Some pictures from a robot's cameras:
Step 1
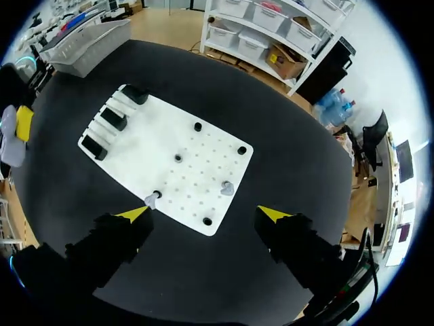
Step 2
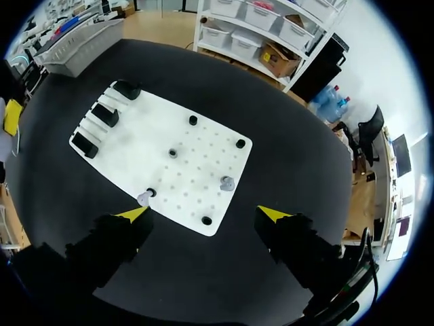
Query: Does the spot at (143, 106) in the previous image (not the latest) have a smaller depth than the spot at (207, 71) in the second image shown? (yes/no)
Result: Yes.
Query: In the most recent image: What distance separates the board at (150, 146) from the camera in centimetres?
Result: About 19.5 centimeters.
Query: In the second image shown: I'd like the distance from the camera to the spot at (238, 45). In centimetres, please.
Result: About 109.6 centimeters.
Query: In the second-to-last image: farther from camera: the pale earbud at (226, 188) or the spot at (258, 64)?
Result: The spot at (258, 64).
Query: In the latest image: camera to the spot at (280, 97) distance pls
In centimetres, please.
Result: About 27.8 centimeters.
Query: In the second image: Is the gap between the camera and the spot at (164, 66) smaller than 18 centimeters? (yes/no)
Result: No.
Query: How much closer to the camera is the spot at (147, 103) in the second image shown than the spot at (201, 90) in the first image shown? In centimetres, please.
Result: 4.8 centimeters.
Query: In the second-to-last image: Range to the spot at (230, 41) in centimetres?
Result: About 113.3 centimeters.
